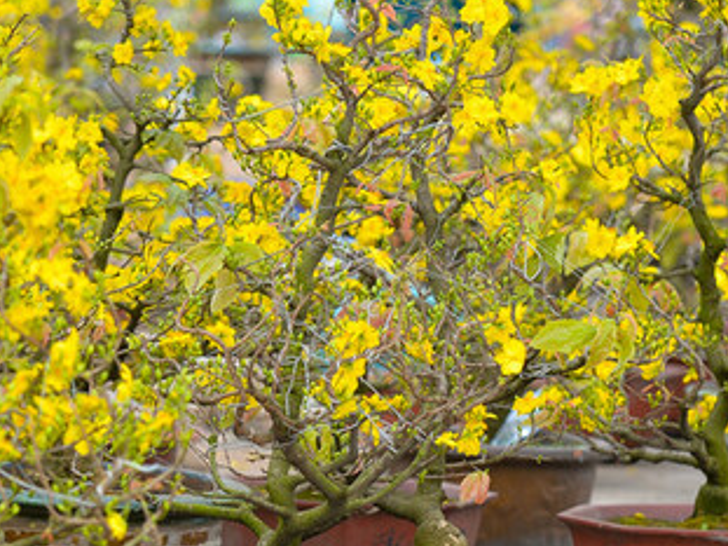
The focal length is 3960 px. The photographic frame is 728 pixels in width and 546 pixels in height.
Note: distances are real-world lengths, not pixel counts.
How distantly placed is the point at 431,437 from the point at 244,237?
30.5 inches

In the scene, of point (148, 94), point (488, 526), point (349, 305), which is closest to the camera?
point (349, 305)

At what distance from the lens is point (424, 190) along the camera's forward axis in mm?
12197

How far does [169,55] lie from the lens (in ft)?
40.5

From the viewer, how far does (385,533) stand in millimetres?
15205

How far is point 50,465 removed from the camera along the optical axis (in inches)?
401

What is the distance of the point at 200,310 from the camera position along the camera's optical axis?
10.7 meters

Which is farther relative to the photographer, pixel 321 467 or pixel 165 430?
pixel 321 467

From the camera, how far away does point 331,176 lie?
10.6m

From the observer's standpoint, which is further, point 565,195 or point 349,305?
point 565,195

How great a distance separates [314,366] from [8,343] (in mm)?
3299

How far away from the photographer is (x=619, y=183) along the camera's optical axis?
479 inches

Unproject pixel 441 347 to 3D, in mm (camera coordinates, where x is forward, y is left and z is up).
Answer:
(11281, -220, -214)

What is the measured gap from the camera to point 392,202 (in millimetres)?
10651

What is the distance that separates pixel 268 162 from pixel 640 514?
16.8ft

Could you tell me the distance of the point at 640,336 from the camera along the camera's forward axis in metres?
12.4

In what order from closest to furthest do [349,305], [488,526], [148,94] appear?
[349,305] < [148,94] < [488,526]

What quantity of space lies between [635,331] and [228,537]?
430 centimetres

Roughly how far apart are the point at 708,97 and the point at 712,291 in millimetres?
814

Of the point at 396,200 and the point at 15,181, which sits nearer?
the point at 15,181

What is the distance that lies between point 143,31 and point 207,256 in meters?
2.23

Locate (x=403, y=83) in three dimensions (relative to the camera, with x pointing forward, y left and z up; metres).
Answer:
(10.74, -0.11, 0.51)

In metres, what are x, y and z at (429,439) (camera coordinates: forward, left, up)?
(10.27, -0.17, -0.43)
